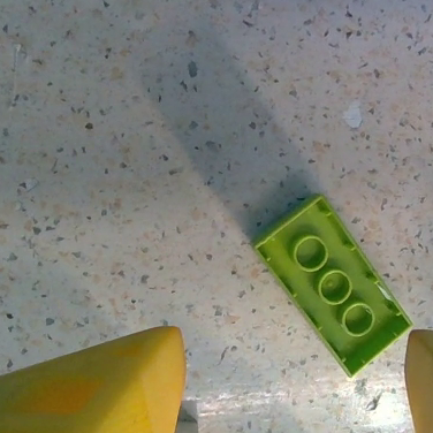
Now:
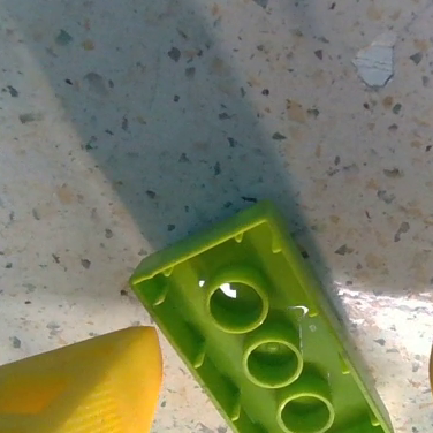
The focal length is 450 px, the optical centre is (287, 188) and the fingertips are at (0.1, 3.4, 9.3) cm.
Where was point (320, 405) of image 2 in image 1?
[365, 312]
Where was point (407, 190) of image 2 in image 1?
[381, 180]
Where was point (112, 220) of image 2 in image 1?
[224, 225]
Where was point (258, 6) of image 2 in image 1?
[292, 96]
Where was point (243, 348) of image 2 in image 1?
[317, 281]
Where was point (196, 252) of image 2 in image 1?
[283, 226]
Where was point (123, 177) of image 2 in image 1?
[230, 198]
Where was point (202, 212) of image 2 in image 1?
[275, 211]
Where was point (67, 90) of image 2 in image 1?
[196, 153]
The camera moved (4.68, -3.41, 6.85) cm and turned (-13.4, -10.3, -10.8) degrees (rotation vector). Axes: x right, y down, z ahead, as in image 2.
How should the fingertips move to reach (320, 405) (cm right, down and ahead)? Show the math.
Same point in image 1: (365, 312)
Lens distortion: small
Corrected for the turn = (365, 312) rotated by (13.4, 10.3, 10.8) degrees = (431, 227)
Parallax in y = 227 - 405 = -178 px
Pixels from centre = 227 - 188 = 39 px
Depth = (focal length * move down - pixels from centre * move ahead) / parallax = (450 * (-3.41) - 39 * 6.85) / (-178) = (-1534.5 - 267.15) / (-178) = -1801.65 / (-178) = 10.1 cm
Right of the camera = (x - centre x) * depth / focal length = (320 - 287) * 10.1 / 450 = 0.7 cm
Down from the camera = (y - centre y) * depth / focal length = (405 - 188) * 10.1 / 450 = 4.9 cm
Offset = (right, down, depth) - fingertips = (0.7, 4.9, 10.1) - (0.1, 3.4, 9.3) = (0.6, 1.5, 0.8) cm
Between the fingers? maybe
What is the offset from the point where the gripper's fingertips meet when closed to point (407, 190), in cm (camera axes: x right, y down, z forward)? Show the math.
Same point in image 1: (381, 180)
Lens distortion: small
Corrected for the turn = (381, 180) rotated by (13.4, 10.3, 10.8) degrees = (484, 97)
Parallax in y = 97 - 190 = -93 px
Pixels from centre = 97 - 188 = -91 px
Depth = (focal length * move down - pixels from centre * move ahead) / parallax = (450 * (-3.41) - (-91) * 6.85) / (-93) = (-1534.5 - (-623.35)) / (-93) = -911.15 / (-93) = 9.8 cm
Right of the camera = (x - centre x) * depth / focal length = (407 - 287) * 9.8 / 450 = 2.6 cm
Down from the camera = (y - centre y) * depth / focal length = (190 - 188) * 9.8 / 450 = 0.0 cm
Offset = (right, down, depth) - fingertips = (2.6, 0.0, 9.8) - (0.1, 3.4, 9.3) = (2.5, -3.4, 0.5) cm
Between the fingers? no
